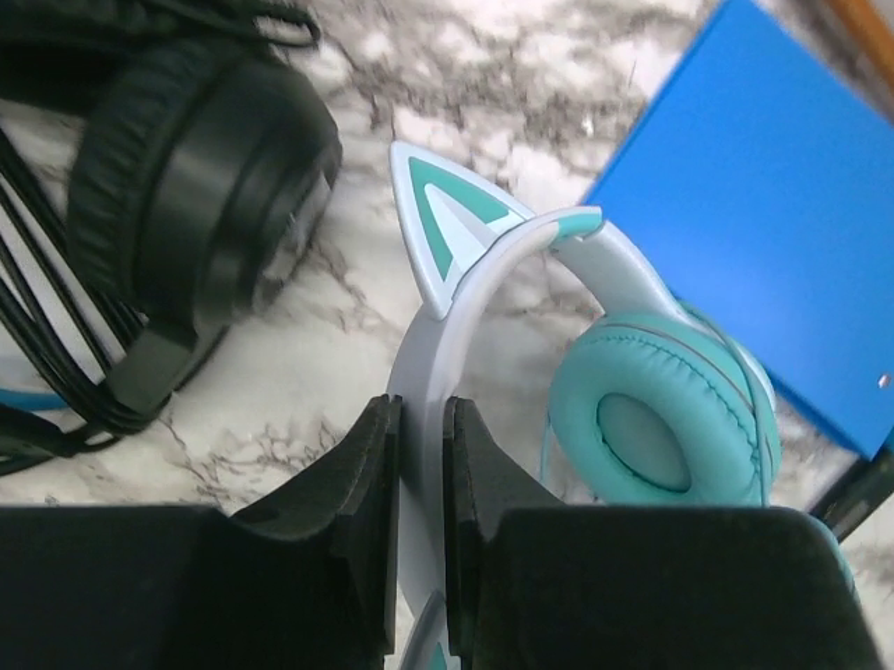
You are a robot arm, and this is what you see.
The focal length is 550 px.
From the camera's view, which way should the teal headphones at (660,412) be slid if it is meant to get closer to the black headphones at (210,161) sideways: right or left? Left
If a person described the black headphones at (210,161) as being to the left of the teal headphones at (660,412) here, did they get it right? Yes
